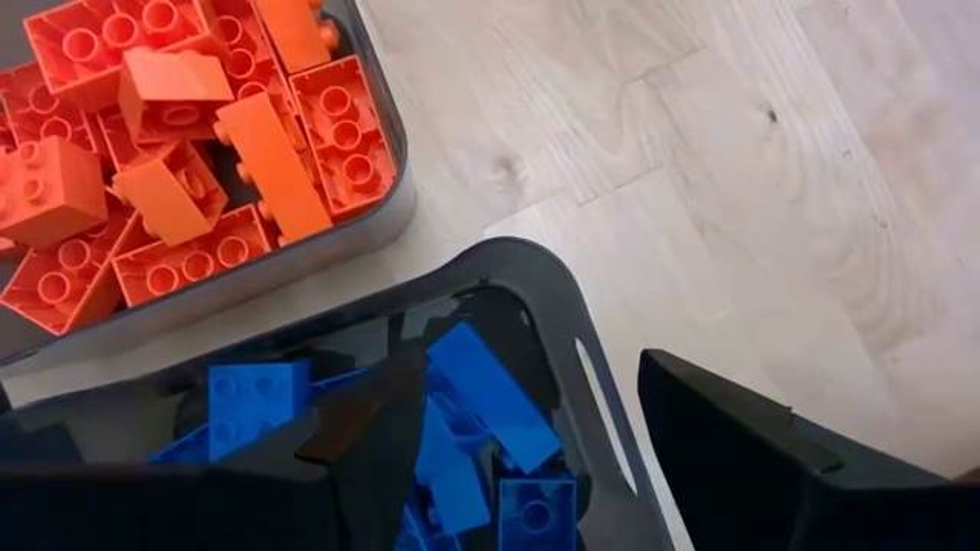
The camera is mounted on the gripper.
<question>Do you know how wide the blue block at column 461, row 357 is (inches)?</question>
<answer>I'd say 0.8 inches.</answer>
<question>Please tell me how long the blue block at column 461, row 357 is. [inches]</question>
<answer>My estimate is 2.5 inches.</answer>
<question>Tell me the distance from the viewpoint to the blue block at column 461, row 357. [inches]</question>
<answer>It's about 7.9 inches away.</answer>
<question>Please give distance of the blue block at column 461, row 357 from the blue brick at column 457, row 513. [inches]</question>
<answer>That's roughly 2.4 inches.</answer>
